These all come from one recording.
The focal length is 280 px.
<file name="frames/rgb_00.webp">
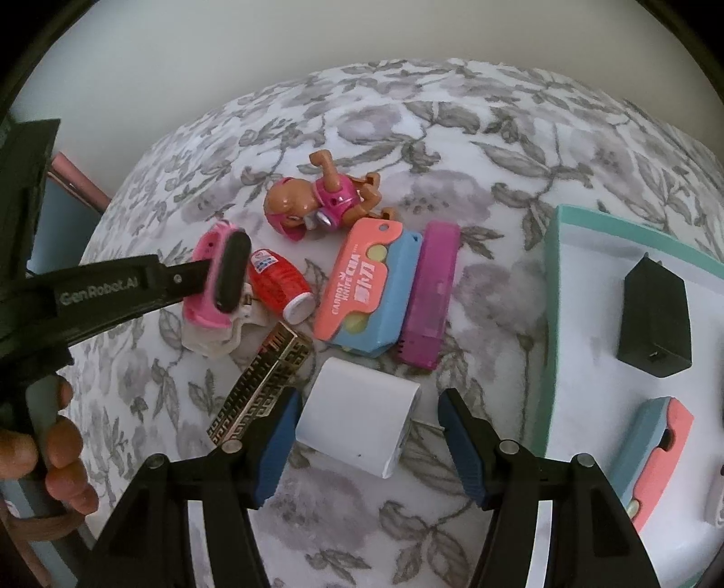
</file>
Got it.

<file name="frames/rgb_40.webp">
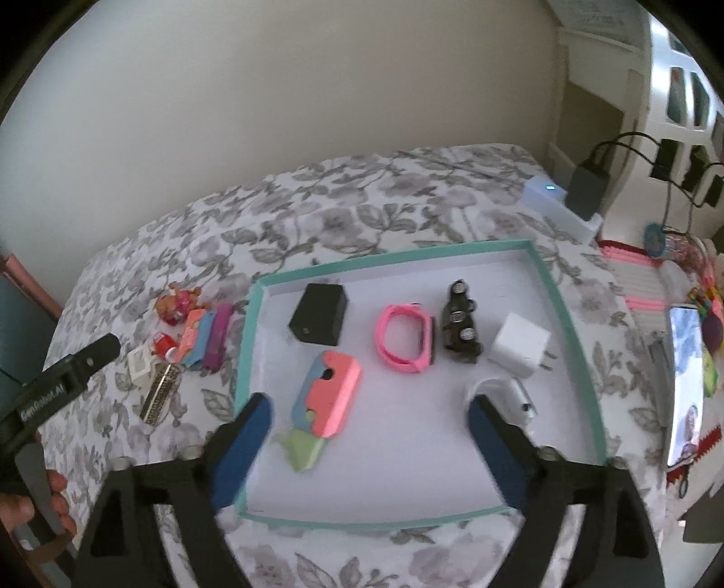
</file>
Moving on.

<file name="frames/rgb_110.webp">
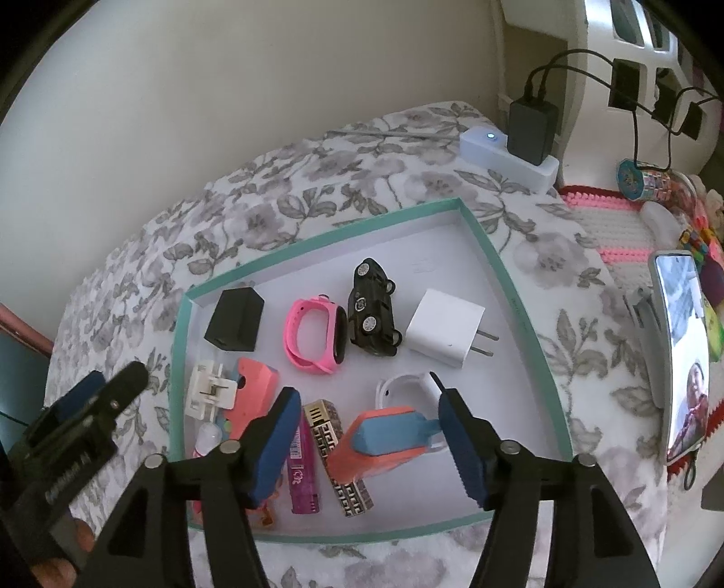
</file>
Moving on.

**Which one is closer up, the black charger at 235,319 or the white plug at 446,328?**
white plug

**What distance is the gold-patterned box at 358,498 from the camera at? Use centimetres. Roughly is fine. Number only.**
14

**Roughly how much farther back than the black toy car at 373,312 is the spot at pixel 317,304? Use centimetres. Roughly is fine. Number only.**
3

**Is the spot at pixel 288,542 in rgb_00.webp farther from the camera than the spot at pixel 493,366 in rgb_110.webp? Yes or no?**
no

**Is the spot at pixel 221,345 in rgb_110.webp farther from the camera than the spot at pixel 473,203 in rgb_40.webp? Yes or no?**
no

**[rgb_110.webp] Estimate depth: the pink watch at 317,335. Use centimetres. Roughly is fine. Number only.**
22

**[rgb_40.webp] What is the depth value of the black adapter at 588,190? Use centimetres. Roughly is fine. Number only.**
22

